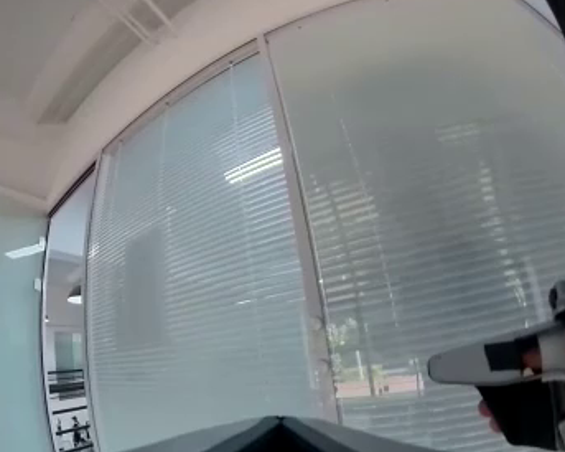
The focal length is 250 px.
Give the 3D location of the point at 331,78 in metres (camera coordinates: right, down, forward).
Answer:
(0.137, -0.428, 0.703)

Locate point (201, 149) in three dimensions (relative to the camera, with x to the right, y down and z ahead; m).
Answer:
(-0.260, -0.258, 0.820)

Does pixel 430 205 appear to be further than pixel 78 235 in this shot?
No

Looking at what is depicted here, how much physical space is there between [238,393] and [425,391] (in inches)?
16.19

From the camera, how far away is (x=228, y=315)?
22.37 inches

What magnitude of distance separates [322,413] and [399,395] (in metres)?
0.160

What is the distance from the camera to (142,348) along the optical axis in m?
0.642

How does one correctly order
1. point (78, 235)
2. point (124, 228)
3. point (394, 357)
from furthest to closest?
point (78, 235) > point (124, 228) > point (394, 357)

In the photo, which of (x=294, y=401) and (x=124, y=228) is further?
(x=124, y=228)

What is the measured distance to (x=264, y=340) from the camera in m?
0.509

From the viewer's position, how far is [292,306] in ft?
1.685

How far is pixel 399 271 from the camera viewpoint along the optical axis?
1.491 feet

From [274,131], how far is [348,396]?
2.260 ft

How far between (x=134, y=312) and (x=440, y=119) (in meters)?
1.007

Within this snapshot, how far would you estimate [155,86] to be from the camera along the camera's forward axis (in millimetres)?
1139

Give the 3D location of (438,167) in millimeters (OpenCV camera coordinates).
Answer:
(327, -139, 496)

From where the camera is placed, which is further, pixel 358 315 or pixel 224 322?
pixel 224 322

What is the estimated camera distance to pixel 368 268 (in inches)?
18.89

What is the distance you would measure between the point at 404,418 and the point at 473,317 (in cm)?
23.1

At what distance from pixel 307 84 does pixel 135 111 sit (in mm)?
884

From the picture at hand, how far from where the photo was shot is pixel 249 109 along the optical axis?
79.5cm

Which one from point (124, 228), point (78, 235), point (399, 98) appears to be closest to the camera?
point (399, 98)

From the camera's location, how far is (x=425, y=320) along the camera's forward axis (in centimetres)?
40.1
